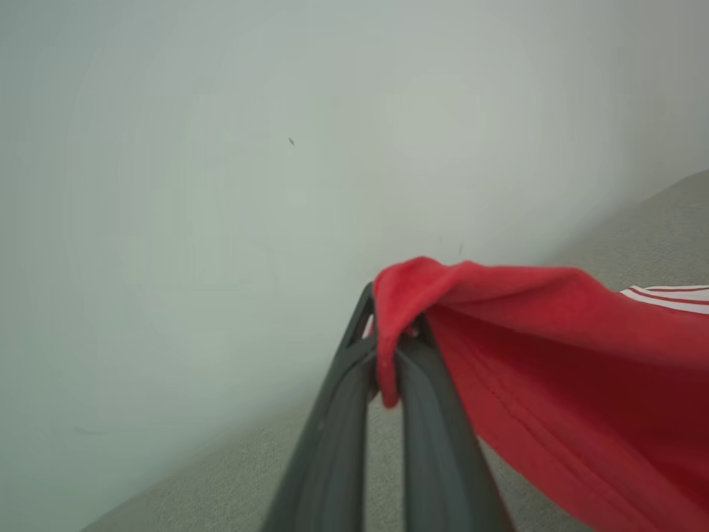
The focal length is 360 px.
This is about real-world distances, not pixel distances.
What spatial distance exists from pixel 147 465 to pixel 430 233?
514mm

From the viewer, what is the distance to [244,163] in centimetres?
43.9

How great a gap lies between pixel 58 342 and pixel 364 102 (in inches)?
18.33

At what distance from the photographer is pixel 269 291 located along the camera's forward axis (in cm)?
48.3

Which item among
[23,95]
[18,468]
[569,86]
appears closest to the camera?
[23,95]

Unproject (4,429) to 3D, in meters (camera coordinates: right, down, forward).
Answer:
(-0.414, 0.193, 0.415)

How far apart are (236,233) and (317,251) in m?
0.104

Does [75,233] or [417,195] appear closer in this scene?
[75,233]

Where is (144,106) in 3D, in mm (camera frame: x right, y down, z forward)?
(-225, -171, 396)

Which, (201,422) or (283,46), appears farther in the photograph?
(201,422)

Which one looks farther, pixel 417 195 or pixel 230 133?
pixel 417 195

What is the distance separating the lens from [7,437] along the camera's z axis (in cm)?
41.8

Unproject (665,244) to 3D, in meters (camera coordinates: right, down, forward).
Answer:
(0.381, -0.027, 0.402)

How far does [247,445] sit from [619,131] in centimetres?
76.2

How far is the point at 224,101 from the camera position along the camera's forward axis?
1.372 ft

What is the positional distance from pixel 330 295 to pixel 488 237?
0.277 meters

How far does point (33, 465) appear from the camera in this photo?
17.06 inches

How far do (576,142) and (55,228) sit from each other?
745mm

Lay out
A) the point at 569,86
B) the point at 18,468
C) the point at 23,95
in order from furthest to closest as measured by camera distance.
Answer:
the point at 569,86, the point at 18,468, the point at 23,95

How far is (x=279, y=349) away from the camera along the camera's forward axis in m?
0.505

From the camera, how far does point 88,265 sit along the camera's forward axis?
1.349ft

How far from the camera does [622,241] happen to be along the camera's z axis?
44.9 centimetres

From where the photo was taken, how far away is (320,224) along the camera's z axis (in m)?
0.485
